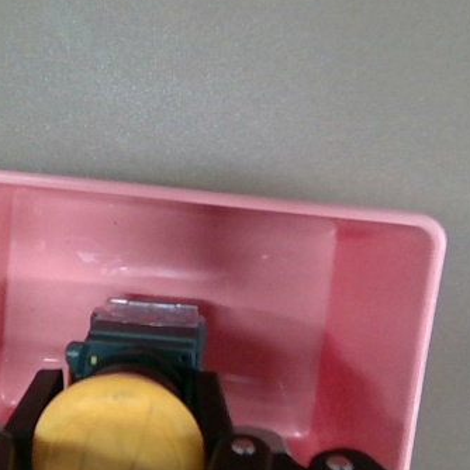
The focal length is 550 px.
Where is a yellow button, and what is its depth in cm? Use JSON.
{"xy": [117, 449], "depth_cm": 11.8}
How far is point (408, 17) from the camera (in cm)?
20.5
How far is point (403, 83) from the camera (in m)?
0.21
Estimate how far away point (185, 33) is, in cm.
20.8
